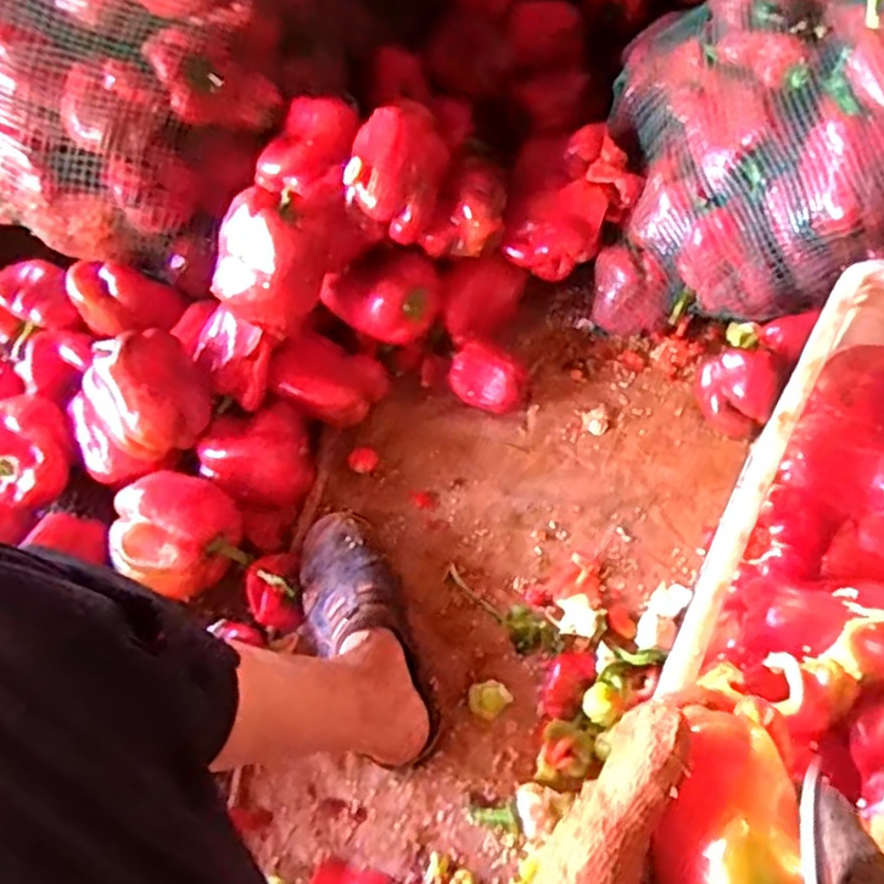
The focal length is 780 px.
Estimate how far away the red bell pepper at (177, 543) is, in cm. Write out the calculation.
Opposite edges: (108, 534), (243, 534)
Actual size ≈ 12.8 cm
Size in pixels = 243 − 108 = 135 px
Depth = focal length × actual size ÷ size in pixels = 780 × 12.8 ÷ 135 = 74.0 cm
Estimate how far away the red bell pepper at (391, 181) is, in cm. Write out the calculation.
Opposite edges: (419, 102), (378, 226)
Actual size ≈ 12.1 cm
Size in pixels = √((419 − 378)² + (226 − 102)²) = 131 px
Depth = focal length × actual size ÷ size in pixels = 780 × 12.1 ÷ 131 = 72.0 cm
